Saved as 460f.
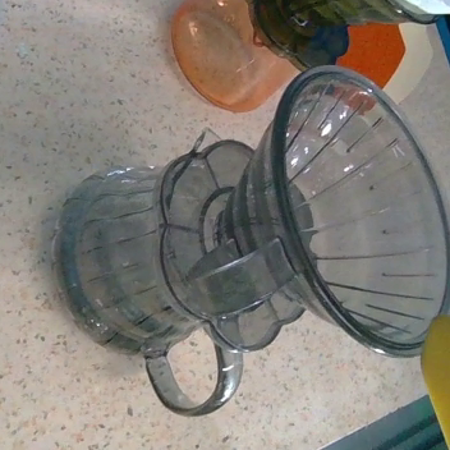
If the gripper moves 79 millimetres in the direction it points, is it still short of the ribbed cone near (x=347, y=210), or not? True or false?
True
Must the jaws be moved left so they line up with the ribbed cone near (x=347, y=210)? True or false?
False
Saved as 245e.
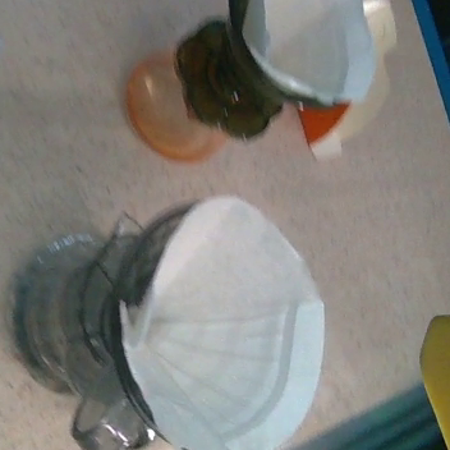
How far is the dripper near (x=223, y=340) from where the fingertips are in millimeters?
154 millimetres
